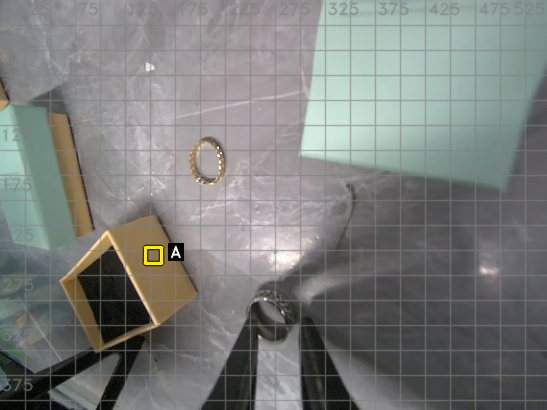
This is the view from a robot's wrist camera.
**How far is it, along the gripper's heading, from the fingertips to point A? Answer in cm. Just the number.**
3.1

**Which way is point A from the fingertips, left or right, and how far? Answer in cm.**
6.2 left

